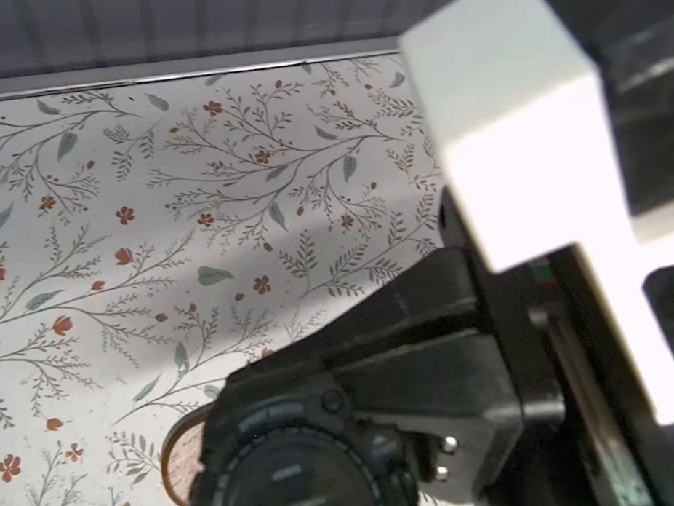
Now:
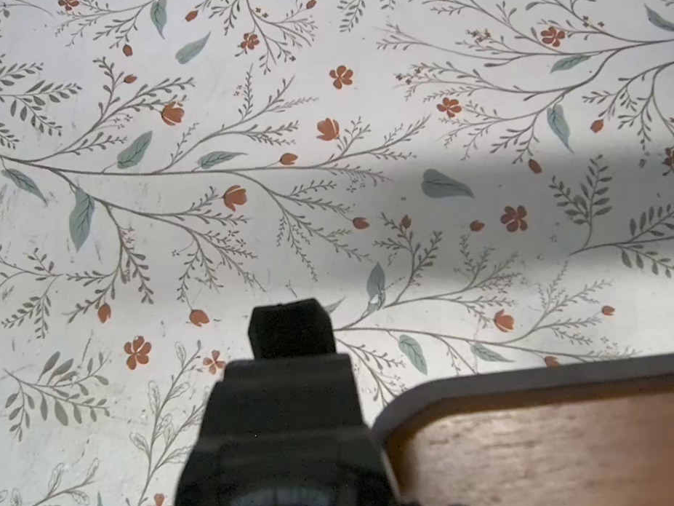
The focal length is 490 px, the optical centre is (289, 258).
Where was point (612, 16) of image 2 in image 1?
[296, 136]
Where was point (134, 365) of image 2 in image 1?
[9, 478]
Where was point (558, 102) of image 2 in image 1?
[274, 200]
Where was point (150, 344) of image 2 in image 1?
[19, 458]
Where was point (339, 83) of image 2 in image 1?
[124, 220]
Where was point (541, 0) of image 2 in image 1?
[251, 133]
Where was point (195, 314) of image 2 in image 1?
[51, 423]
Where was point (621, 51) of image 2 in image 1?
[305, 158]
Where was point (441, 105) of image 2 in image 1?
[200, 219]
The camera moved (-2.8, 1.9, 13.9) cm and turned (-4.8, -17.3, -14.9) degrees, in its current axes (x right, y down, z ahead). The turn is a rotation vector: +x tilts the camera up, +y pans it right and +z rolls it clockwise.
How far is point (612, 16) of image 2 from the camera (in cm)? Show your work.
Same point in image 1: (296, 136)
Lens distortion: small, but non-square pixels can throw off triangulation
Estimated depth ≈ 33.2 cm
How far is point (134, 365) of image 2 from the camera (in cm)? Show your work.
Same point in image 1: (9, 478)
Lens distortion: small, but non-square pixels can throw off triangulation
Estimated depth ≈ 27.7 cm
